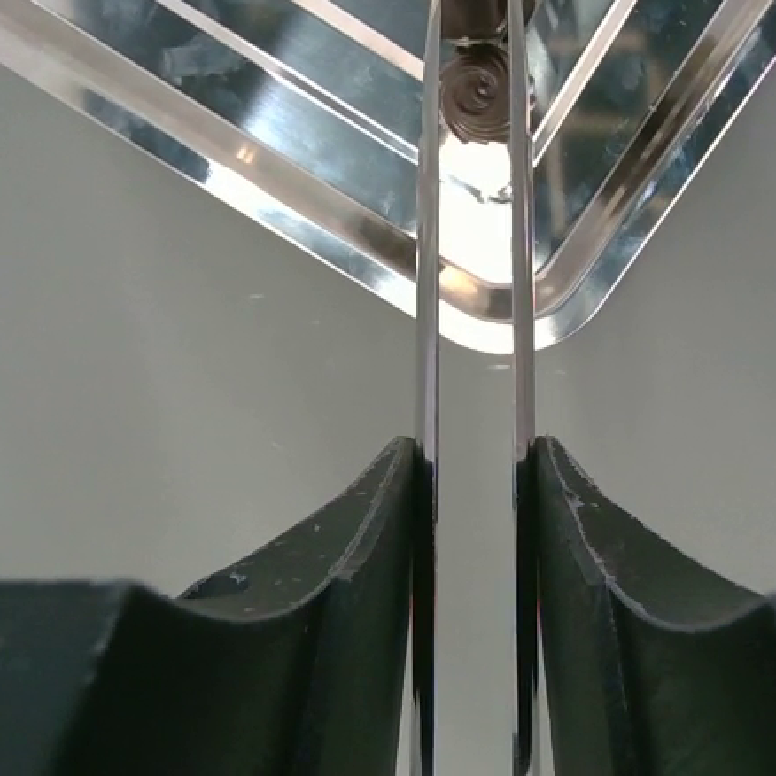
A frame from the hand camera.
**Question:** need width of the dark brown swirl
**Answer:** Approximately 1.8 cm.

**Question:** Give me the direct distance from the big silver tray at <252, 54> to the dark brown swirl at <477, 77>.
**Answer:** ~7.4 cm

